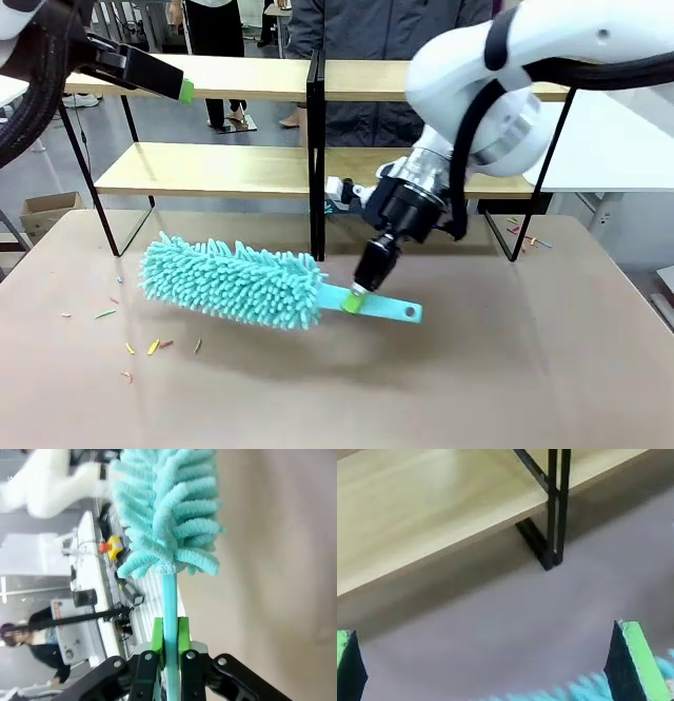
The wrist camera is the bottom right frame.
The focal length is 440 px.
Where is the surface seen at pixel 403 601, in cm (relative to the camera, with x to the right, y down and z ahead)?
(-14.0, 3.8, 60.7)

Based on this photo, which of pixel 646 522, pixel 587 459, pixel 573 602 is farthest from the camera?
pixel 646 522

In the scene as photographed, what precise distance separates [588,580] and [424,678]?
0.26m

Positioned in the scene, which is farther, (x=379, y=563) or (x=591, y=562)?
(x=591, y=562)

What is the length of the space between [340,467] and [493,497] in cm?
20.7

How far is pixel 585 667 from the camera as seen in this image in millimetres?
552

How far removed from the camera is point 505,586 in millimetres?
609

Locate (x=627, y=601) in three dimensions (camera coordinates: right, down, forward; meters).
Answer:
(0.164, 0.038, 0.590)

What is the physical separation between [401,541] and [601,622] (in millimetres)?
281

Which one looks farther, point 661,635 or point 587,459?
point 661,635

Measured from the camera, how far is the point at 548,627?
58.1 cm

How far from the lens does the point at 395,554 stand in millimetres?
456

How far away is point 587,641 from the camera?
1.866ft

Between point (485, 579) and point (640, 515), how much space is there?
0.825 feet

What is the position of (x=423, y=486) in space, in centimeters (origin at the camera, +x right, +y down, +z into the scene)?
(-9.5, -10.2, 50.0)

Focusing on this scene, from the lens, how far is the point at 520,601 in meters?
0.60

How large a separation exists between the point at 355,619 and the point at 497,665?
0.21 metres

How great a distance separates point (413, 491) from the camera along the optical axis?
49.7 centimetres

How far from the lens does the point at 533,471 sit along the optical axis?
1.600 feet

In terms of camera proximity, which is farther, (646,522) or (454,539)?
(646,522)

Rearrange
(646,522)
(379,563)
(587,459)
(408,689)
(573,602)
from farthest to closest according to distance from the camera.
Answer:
(646,522), (573,602), (408,689), (587,459), (379,563)

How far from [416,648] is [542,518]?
263 mm

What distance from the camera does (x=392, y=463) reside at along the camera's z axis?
0.52 m
